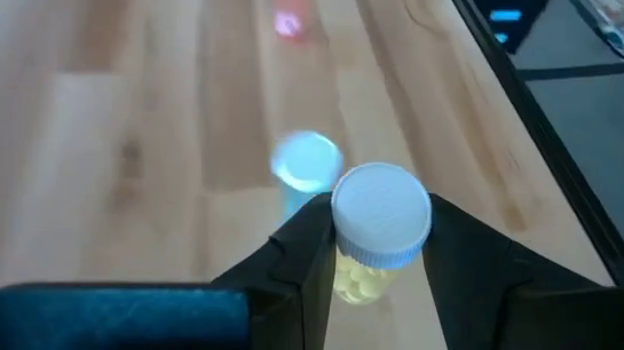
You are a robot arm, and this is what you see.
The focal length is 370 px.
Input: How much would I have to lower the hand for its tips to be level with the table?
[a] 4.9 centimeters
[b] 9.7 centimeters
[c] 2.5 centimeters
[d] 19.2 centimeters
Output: b
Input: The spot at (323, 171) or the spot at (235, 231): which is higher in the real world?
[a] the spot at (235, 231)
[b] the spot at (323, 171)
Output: b
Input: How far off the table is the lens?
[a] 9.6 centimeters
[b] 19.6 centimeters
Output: b
